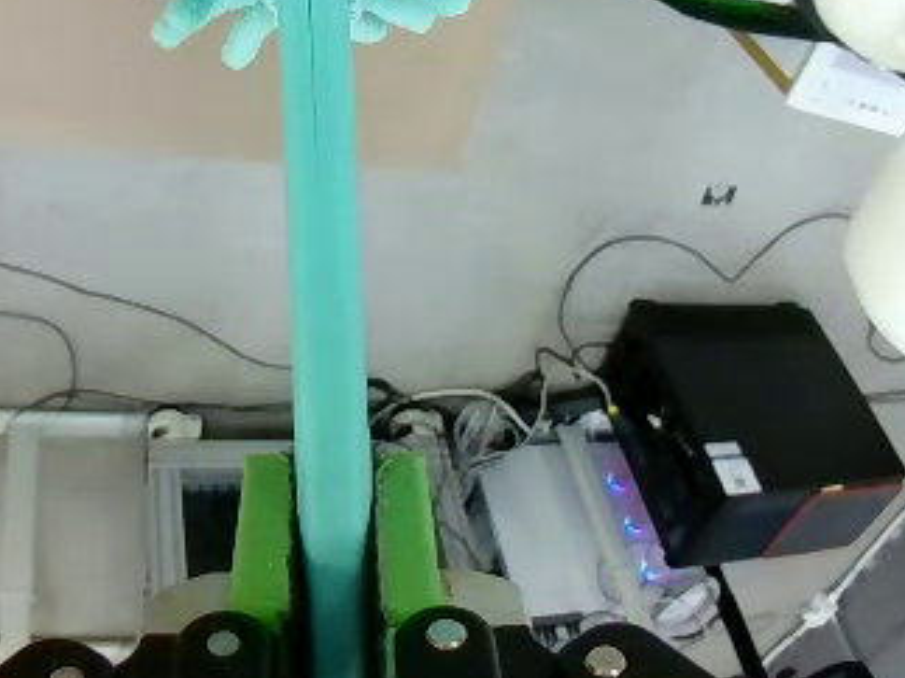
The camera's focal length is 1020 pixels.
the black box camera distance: 174.1 cm
